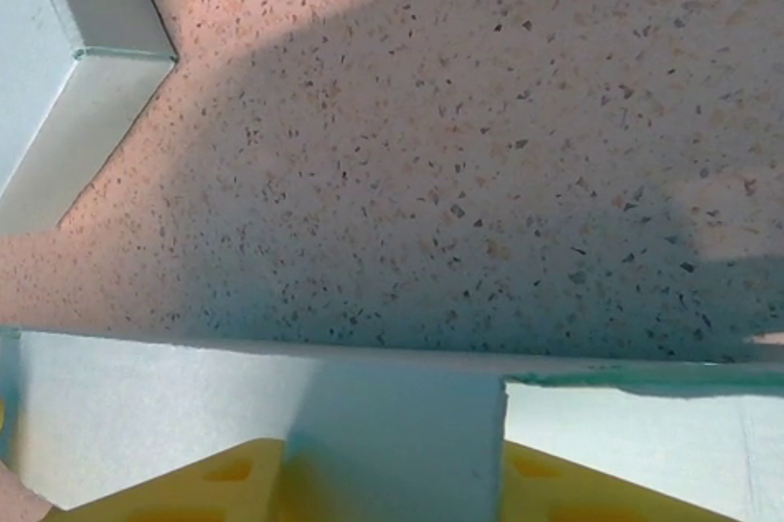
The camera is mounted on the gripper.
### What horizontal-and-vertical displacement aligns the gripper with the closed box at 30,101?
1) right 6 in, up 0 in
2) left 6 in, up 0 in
2

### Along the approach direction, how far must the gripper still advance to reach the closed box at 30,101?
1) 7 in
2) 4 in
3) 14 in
1

